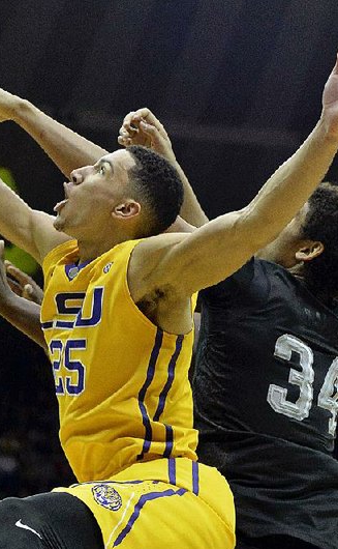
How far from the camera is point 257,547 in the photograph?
385cm

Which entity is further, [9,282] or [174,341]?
[9,282]

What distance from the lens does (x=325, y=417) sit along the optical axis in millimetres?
4165

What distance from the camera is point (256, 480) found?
13.0ft

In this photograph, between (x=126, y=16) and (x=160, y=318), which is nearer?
(x=160, y=318)

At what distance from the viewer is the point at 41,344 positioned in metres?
4.71

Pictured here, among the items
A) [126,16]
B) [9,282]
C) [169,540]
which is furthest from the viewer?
[126,16]

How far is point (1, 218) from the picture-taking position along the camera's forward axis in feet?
14.6

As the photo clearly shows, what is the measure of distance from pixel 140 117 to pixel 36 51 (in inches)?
593

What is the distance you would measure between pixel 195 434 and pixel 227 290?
0.44 meters

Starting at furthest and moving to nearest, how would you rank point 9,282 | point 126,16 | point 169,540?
point 126,16, point 9,282, point 169,540

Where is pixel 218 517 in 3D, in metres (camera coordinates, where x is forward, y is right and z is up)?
(3.68, 0.12, -0.60)

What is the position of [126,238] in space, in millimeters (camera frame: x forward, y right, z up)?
(4030, -115, 97)

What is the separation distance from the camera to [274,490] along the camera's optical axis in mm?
3960

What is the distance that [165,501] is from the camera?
3548mm

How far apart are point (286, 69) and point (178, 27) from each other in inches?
69.4

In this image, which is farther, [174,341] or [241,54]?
[241,54]

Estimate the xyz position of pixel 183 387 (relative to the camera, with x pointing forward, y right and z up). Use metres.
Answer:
(3.86, 0.04, -0.29)

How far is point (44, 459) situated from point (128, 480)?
17.4 m

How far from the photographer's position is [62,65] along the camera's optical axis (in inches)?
764

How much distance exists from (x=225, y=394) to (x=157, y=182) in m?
0.61

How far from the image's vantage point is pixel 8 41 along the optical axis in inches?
742

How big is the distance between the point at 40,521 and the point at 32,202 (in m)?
17.8
